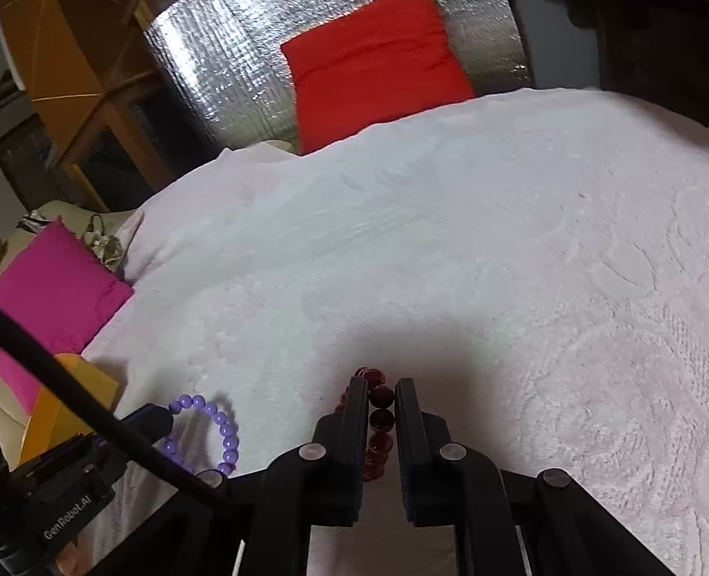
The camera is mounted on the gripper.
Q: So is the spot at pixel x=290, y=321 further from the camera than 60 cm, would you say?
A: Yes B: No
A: B
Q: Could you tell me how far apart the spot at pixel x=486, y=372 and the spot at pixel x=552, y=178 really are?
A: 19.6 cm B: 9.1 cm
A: A
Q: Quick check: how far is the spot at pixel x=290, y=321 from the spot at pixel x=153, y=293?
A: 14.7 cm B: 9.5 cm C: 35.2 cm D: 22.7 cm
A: C
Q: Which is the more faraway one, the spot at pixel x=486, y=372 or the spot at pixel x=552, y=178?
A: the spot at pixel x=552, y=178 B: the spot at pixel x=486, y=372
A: A
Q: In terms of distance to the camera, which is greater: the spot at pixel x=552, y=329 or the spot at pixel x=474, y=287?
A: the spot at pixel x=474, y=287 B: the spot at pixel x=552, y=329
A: A
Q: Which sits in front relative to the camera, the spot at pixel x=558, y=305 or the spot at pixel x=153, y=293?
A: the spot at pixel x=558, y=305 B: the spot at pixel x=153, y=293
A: A
